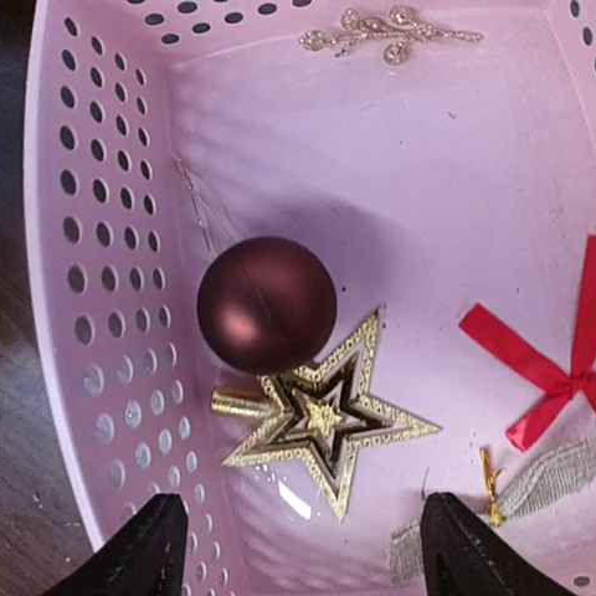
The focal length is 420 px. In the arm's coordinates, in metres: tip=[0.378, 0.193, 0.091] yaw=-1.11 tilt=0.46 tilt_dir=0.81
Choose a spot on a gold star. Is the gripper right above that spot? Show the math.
Gold star: at (299, 421)
Where the gripper would land: (333, 432)
Gap right in the image ≈ -0.013 m
Gap up in the image ≈ 0.004 m
Image right, in the arm's axes = (cos(yaw), sin(yaw)) = (cos(-1.11), sin(-1.11)) = (0.445, -0.896)
Image up, in the arm's axes = (-sin(yaw), cos(yaw)) = (0.896, 0.445)
Move = gap right × image right + gap up × image up = -0.013 × (0.445, -0.896) + 0.004 × (0.896, 0.445) = (-0.002, 0.013) m
Goal = tip + move = (0.378, 0.193) + (-0.002, 0.013) = (0.376, 0.206) m
Length of the move = √((-0.002)² + 0.013²) = 0.013 m
Lined up (within 0.02 m)? 0.013 < 0.02, so yes
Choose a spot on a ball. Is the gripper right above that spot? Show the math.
Ball: at (267, 298)
Where the gripper would land: (333, 432)
Gap right in the image ≈ -0.016 m
Gap up in the image ≈ 0.055 m
Image right, in the arm's axes = (cos(yaw), sin(yaw)) = (cos(-1.11), sin(-1.11)) = (0.445, -0.896)
Image up, in the arm's axes = (-sin(yaw), cos(yaw)) = (0.896, 0.445)
Move = gap right × image right + gap up × image up = -0.016 × (0.445, -0.896) + 0.055 × (0.896, 0.445) = (0.042, 0.039) m
Goal = tip + move = (0.378, 0.193) + (0.042, 0.039) = (0.420, 0.232) m
Length of the move = √(0.042² + 0.039²) = 0.057 m
Lined up (within 0.02 m)? 0.057 ≥ 0.02, so no
